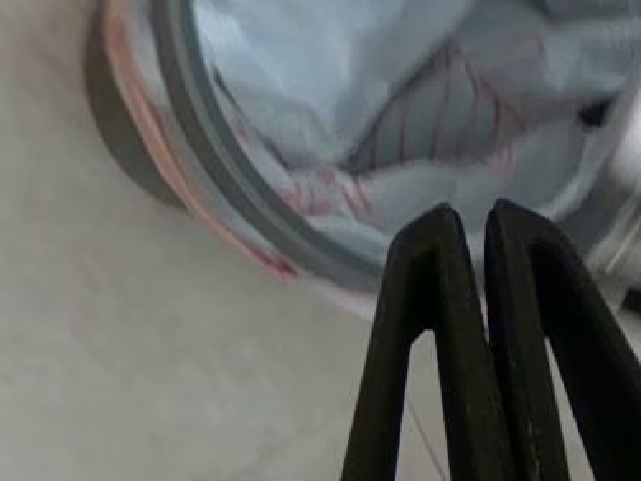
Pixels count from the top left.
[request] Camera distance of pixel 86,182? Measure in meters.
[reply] That's 0.69m.
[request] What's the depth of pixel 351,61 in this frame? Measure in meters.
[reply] It's roughly 0.51m from the lens.
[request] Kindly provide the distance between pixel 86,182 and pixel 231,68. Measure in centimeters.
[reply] Roughly 28cm in a straight line.
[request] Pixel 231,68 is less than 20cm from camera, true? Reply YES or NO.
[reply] NO
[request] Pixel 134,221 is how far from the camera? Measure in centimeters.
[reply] Its depth is about 70cm.
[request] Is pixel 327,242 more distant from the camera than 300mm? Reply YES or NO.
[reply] YES
